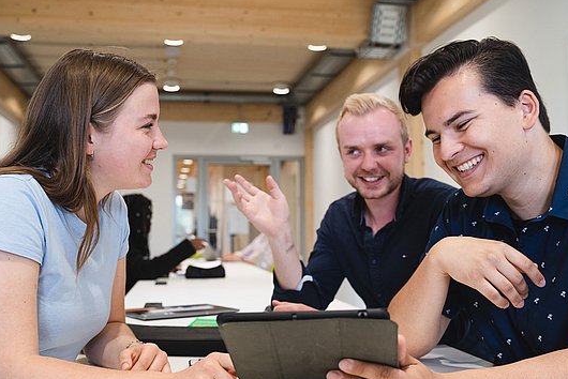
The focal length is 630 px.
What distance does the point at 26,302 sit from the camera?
1.17m

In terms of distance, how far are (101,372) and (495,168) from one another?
970 millimetres

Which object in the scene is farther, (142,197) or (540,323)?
(142,197)

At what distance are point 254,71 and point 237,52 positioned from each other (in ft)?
3.20

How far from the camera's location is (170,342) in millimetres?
1678

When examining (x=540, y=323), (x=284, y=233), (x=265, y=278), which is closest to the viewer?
(x=540, y=323)

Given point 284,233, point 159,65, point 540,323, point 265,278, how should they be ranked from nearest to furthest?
point 540,323 → point 284,233 → point 265,278 → point 159,65

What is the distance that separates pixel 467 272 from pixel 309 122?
980 cm

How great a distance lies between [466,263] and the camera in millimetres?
1297

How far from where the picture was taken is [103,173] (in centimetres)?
156

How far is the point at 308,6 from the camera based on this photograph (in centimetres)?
632

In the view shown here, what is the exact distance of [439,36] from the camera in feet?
19.6

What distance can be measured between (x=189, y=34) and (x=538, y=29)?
3262 mm

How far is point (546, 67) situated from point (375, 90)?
3.58m

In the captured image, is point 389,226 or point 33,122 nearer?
point 33,122

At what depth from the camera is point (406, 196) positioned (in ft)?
7.88

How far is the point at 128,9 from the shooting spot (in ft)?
19.7

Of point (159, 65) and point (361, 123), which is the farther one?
point (159, 65)

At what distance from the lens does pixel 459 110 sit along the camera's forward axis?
60.3 inches

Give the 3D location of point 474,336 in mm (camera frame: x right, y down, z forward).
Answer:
(487, 377, 1625)

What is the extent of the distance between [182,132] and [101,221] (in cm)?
964

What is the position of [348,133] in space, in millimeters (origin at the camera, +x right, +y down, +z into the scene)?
(245, -213, 2395)

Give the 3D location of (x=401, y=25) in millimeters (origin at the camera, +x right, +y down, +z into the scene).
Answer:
(1189, -1667, 6417)
